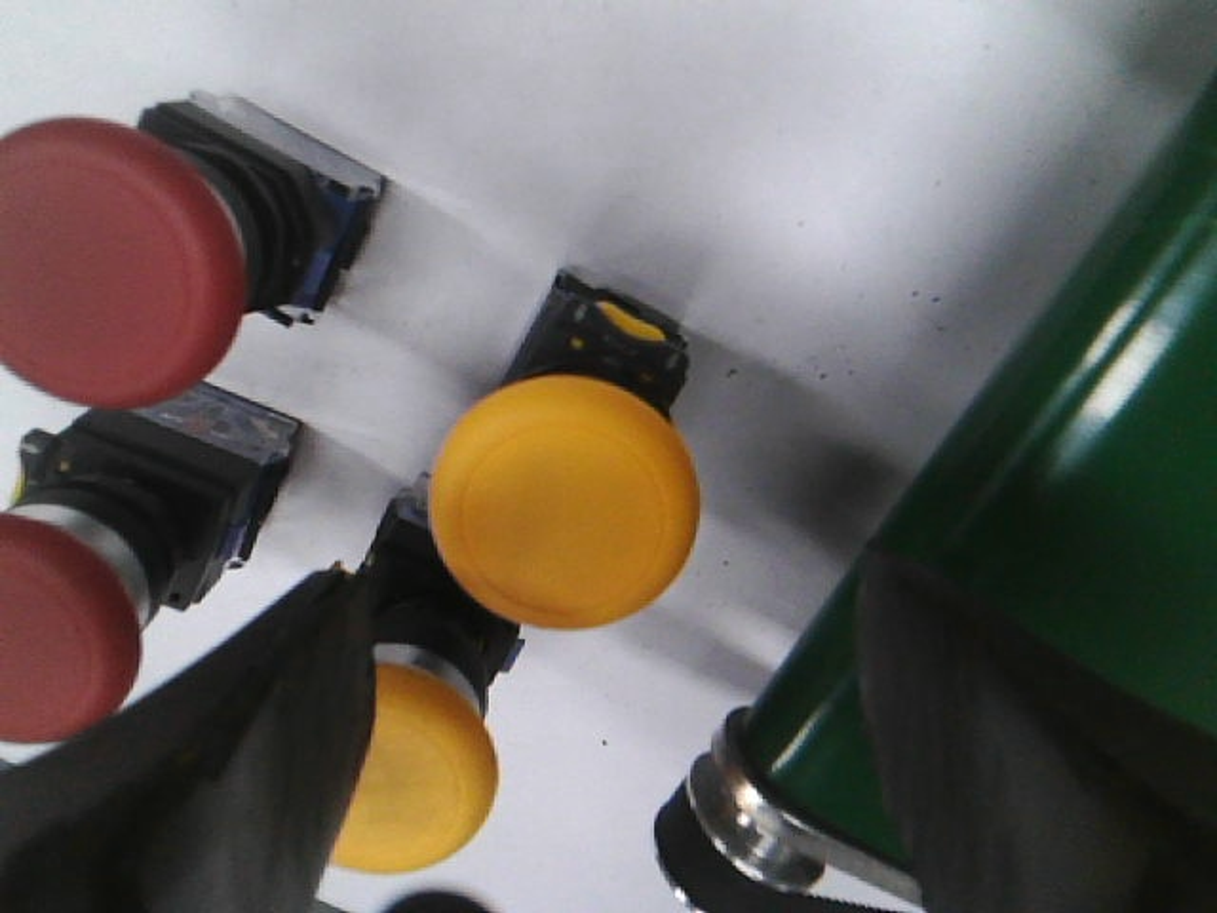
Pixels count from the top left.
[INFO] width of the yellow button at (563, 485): 0.038m.
